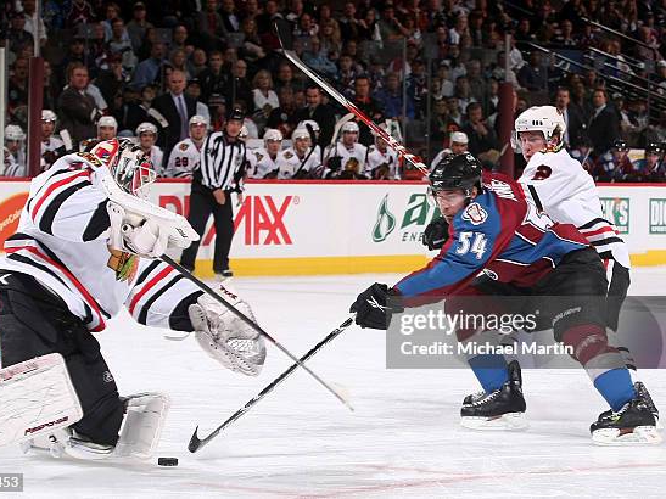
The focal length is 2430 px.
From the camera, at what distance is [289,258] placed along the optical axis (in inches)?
718

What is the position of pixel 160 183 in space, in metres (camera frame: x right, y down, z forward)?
(-1.25, -0.48, 17.59)

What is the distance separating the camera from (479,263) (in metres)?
7.40

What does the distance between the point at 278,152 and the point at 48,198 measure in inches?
500

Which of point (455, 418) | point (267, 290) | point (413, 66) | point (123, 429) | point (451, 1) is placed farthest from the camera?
point (451, 1)

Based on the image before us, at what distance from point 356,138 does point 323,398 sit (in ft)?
35.6

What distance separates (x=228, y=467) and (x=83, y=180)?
3.19 ft

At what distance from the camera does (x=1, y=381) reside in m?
6.01

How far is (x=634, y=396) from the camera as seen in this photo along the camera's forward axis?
7586 millimetres

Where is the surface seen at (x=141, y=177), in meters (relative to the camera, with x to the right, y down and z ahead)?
(-0.53, -0.20, 6.75)

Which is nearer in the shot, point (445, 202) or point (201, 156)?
point (445, 202)

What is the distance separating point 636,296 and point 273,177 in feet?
12.8

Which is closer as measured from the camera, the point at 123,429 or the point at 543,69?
the point at 123,429

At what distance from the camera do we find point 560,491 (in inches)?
251

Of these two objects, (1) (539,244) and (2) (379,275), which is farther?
(2) (379,275)

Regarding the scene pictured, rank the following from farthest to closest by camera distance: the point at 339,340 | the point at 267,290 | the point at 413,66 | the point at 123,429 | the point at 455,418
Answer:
the point at 413,66
the point at 267,290
the point at 339,340
the point at 455,418
the point at 123,429

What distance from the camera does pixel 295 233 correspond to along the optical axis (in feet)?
60.1

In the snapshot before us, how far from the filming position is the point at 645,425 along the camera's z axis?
7.50 meters

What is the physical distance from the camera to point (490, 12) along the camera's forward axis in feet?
85.4

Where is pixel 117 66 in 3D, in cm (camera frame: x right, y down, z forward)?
(-166, -141, 1873)

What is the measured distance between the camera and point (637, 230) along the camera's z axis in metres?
20.8

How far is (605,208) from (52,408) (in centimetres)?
1458

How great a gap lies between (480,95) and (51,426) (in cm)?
1528
